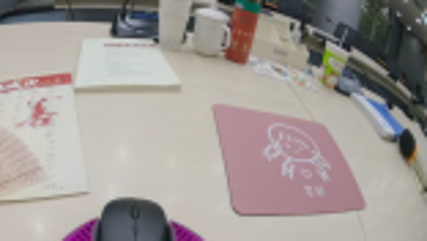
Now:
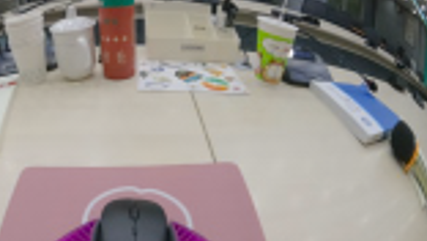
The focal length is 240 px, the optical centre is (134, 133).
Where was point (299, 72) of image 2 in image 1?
[345, 85]
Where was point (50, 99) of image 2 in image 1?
[196, 65]
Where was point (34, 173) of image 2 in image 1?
[222, 108]
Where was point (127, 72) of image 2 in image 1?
[244, 59]
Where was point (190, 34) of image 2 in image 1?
[278, 41]
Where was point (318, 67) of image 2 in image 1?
[356, 85]
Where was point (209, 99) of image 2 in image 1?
[299, 89]
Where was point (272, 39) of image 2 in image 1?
[334, 58]
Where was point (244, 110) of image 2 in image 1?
[319, 100]
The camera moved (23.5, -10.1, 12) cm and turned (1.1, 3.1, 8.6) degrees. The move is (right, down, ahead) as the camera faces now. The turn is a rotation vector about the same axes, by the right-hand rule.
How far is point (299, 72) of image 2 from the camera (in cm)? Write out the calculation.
Same point in image 1: (345, 85)
Lens distortion: too large to triangulate
Estimated depth ≈ 44.1 cm
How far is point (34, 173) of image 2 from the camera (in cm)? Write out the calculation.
Same point in image 1: (222, 108)
Lens distortion: too large to triangulate
Estimated depth ≈ 26.4 cm
